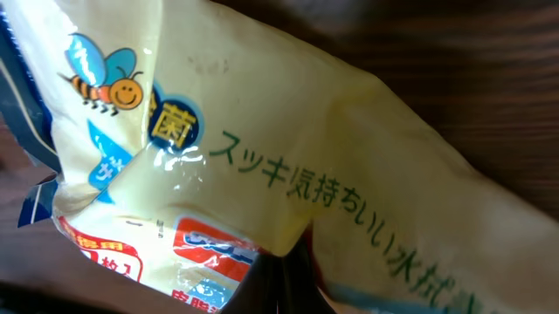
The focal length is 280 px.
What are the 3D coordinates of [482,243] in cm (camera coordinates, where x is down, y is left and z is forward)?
(2.6, -6.1, 8.4)

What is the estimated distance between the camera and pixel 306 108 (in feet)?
0.249

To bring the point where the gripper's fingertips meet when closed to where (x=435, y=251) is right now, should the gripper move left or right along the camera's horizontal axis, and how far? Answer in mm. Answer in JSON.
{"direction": "right", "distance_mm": 46}

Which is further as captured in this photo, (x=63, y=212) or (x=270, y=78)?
(x=63, y=212)

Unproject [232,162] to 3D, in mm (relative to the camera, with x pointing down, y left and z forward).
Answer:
(2, 12, 79)

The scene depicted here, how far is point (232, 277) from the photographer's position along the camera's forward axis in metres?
0.097

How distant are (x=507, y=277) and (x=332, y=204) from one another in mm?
59

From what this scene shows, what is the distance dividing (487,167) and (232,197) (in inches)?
3.12

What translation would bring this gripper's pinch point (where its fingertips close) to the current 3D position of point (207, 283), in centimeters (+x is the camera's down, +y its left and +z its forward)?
(1.1, 2.5, 0.7)

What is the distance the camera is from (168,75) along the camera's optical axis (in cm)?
7.8

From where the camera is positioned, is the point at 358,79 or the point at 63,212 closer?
the point at 358,79

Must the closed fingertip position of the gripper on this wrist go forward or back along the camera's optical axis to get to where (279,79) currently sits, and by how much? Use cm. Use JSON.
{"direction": "back", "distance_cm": 2.0}

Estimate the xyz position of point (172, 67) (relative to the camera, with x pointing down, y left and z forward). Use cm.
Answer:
(-2.4, 2.9, 7.8)

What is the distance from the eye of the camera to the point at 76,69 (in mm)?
84

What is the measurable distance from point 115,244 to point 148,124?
0.054m

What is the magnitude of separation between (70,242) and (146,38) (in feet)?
0.714

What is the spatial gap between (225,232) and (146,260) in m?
0.045

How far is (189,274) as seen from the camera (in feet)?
0.338

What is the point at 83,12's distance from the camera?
79 mm

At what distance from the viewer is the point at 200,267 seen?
0.327ft

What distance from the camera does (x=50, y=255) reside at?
26.0cm

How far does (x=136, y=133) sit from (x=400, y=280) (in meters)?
0.090

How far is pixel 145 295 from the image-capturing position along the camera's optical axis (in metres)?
0.251

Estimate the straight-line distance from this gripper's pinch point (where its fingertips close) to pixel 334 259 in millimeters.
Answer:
22
